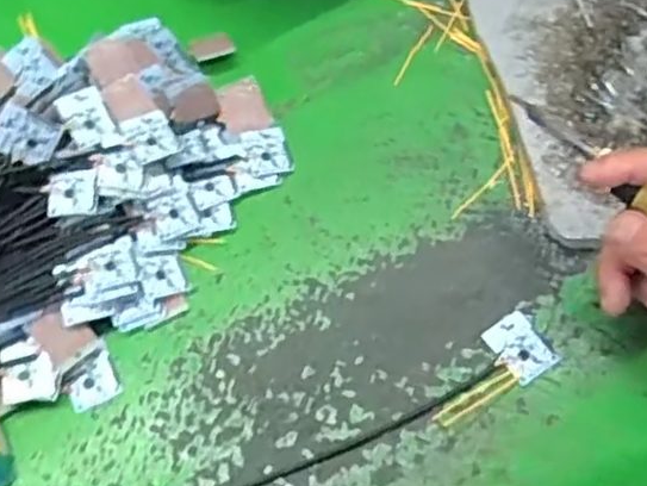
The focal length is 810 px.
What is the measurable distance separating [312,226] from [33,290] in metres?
0.152

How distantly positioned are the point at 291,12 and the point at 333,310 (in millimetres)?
205

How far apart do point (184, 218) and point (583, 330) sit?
0.219 meters

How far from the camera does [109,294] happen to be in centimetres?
41.6

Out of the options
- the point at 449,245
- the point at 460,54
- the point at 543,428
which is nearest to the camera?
the point at 543,428

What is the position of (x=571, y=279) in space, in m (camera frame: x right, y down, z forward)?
(0.131, 0.019, 0.434)

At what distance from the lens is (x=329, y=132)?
1.593ft

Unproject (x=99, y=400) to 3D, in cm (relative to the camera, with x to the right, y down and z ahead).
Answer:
(-11.4, 8.0, 41.1)

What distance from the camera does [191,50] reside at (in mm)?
513

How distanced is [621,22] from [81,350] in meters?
0.370

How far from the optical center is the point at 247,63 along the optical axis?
19.95 inches

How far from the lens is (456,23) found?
0.517 meters

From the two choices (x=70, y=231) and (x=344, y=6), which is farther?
(x=344, y=6)

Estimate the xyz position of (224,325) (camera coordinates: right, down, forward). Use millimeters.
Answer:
(-52, 44, 428)

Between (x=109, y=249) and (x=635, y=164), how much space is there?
0.262 meters

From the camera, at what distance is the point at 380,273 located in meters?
0.439

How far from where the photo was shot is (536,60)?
19.15 inches

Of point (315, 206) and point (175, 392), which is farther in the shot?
point (315, 206)

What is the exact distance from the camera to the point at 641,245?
36.0 centimetres

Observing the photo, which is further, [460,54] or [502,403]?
[460,54]

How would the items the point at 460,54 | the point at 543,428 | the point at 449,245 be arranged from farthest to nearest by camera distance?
the point at 460,54
the point at 449,245
the point at 543,428

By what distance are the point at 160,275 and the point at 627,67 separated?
29.9cm

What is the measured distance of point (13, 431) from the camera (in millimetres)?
404
